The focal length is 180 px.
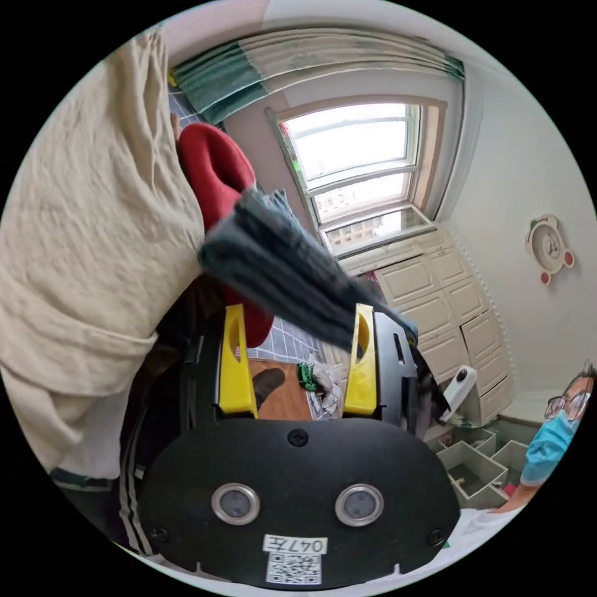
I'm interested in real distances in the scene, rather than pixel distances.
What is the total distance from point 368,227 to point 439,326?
2425 mm

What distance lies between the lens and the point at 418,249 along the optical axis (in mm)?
2899

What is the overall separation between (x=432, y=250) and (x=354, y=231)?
166.1cm

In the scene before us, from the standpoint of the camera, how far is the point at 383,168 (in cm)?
235.7

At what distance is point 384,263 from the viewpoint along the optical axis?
3091mm

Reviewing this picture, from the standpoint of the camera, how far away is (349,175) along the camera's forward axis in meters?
2.543

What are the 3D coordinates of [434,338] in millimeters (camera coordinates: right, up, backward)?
(2304, -612, -2468)

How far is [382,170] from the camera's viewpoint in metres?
2.367

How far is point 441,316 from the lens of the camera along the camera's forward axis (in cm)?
249.8

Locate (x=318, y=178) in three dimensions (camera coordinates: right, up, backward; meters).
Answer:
(0.313, 2.237, -2.689)

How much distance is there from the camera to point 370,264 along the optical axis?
319.7 cm

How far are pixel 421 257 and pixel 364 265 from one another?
46.13 inches

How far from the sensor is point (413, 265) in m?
2.899

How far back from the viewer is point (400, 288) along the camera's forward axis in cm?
291.0

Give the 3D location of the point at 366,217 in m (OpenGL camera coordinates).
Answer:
(1.359, 1.753, -3.223)
